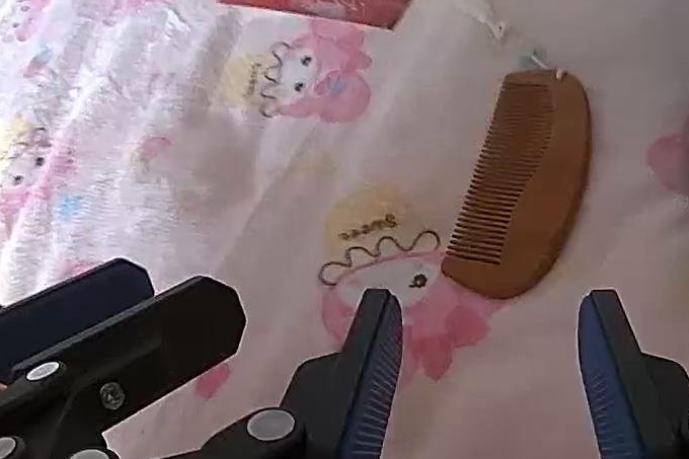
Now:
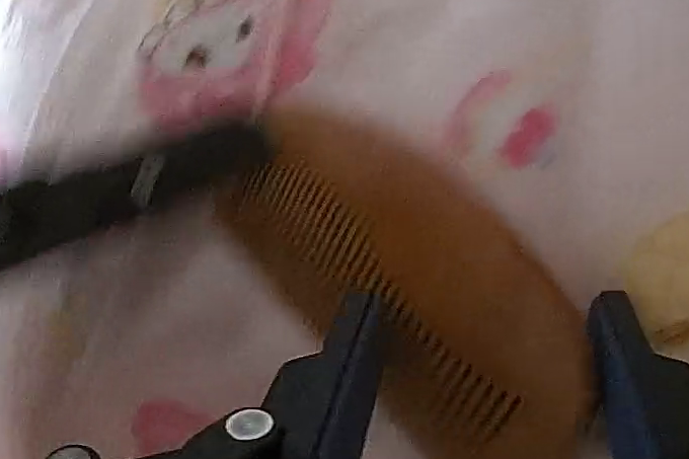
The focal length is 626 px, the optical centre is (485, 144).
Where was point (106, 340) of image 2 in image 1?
out of view
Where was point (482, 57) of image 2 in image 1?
hidden
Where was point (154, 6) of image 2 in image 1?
[329, 238]
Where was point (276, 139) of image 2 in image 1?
moved
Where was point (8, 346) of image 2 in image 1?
out of view
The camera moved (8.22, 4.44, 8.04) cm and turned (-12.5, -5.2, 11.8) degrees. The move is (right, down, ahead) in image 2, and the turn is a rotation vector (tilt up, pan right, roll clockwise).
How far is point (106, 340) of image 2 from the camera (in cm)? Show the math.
Match in image 1: out of view, so can't triangulate
Estimated depth: about 15.6 cm
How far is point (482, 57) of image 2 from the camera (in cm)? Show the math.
Match in image 1: hidden, so can't triangulate
Estimated depth: about 15.0 cm
